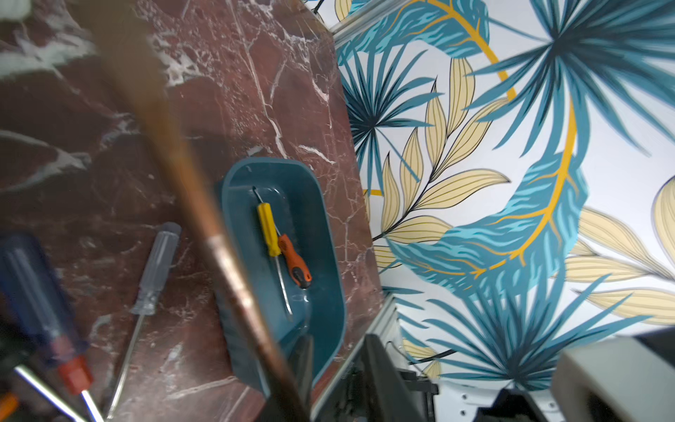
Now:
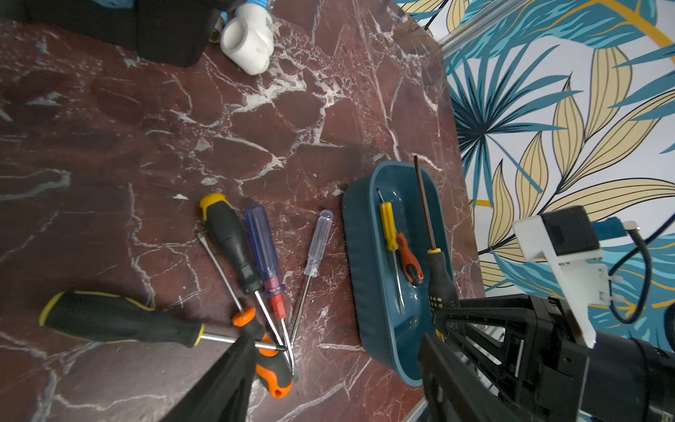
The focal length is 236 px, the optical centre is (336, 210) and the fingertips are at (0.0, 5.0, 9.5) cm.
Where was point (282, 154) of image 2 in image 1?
[82, 149]
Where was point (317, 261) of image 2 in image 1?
[154, 293]
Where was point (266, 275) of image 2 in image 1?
[42, 338]
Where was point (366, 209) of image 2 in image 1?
[219, 218]
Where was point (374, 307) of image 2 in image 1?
[241, 334]
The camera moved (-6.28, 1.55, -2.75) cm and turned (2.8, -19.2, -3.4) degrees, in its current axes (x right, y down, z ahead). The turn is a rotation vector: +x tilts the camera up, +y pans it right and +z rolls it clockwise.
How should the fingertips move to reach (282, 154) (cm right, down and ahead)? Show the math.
Same point in image 1: (82, 149)
Lens distortion: small
Corrected for the turn = (82, 149) rotated by (-2.8, 19.2, 3.4) degrees = (215, 164)
Disparity in x = 215 - 282 = -67 px
Pixels from centre = 215 - 336 = -121 px
Depth = (focal length * move right - pixels from centre * move ahead) / disparity = (236 * (-6.28) - (-121) * (-2.75)) / (-67) = (-1482.08 - 332.75) / (-67) = -1814.83 / (-67) = 27.1 cm
Right of the camera ≈ -6.2 cm
Down from the camera ≈ -5.9 cm
Offset = (right, down, depth) - fingertips = (-6.2, -5.9, 27.1) - (0.0, 5.0, 9.5) = (-6.2, -10.9, 17.6) cm
Would closing now pinch that exact spot? no
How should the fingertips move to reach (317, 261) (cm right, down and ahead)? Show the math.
Same point in image 1: (154, 293)
Lens distortion: small
Corrected for the turn = (154, 293) rotated by (-2.8, 19.2, 3.4) degrees = (252, 284)
Disparity in x = 252 - 317 = -65 px
Pixels from centre = 252 - 336 = -84 px
Depth = (focal length * move right - pixels from centre * move ahead) / disparity = (236 * (-6.28) - (-84) * (-2.75)) / (-65) = (-1482.08 - 231) / (-65) = -1713.08 / (-65) = 26.4 cm
Right of the camera ≈ -2.1 cm
Down from the camera ≈ 5.4 cm
Offset = (right, down, depth) - fingertips = (-2.1, 5.4, 26.4) - (0.0, 5.0, 9.5) = (-2.1, 0.4, 16.9) cm
Would closing now pinch that exact spot? no
